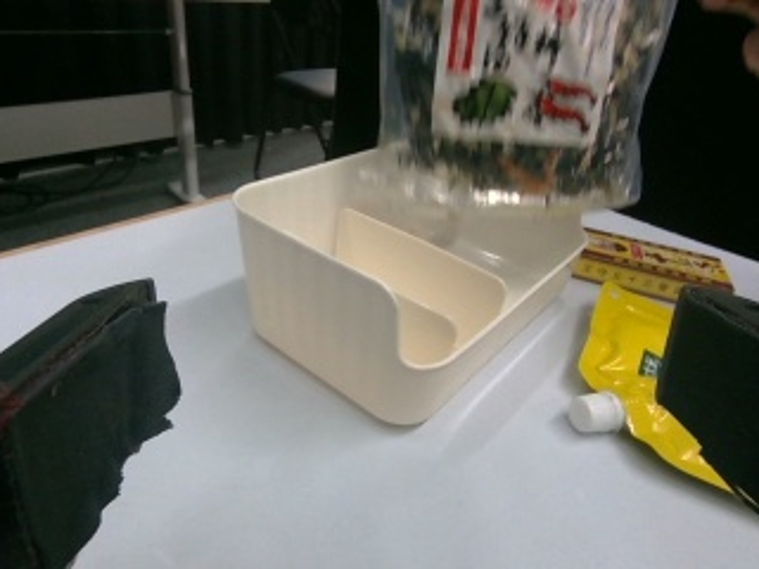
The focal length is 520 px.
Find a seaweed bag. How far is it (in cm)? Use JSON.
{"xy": [515, 77], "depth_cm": 28.8}
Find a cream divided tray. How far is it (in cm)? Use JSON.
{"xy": [390, 307], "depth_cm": 22.0}
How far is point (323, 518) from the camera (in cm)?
22.2
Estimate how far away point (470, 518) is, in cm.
22.9
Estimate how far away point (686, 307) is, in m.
0.084
